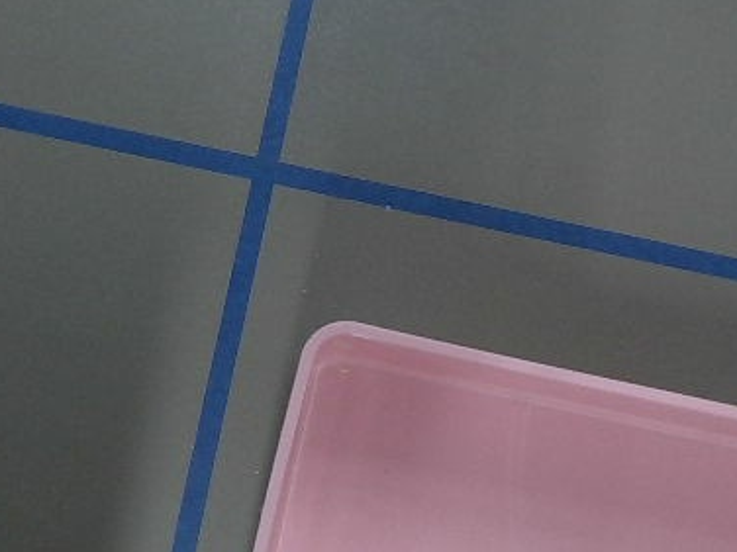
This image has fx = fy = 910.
**What depth would a depth sensor at the camera report for the point at <583, 294>?**
From the lens, the point at <583, 294> is about 0.414 m away.

**What depth would a depth sensor at the camera report for the point at <6, 67>?**
From the lens, the point at <6, 67> is about 0.394 m away.

**What depth would a depth sensor at the camera report for the point at <540, 204>?**
From the lens, the point at <540, 204> is about 0.416 m away.

**What depth would a depth sensor at the camera report for the point at <534, 136>?**
From the lens, the point at <534, 136> is about 0.418 m away.

**What depth would a depth sensor at the camera report for the point at <320, 388>?**
From the lens, the point at <320, 388> is about 0.393 m away.

**What depth would a depth sensor at the camera report for the point at <592, 53>?**
From the lens, the point at <592, 53> is about 0.425 m away.

